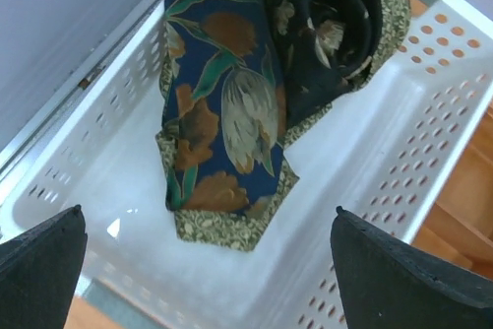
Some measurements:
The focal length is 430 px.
How much distance separates the camera from the fabric at (223, 120) in cm? Use a full sentence.
Looking through the camera, the fabric at (223, 120) is about 25.3 centimetres away.
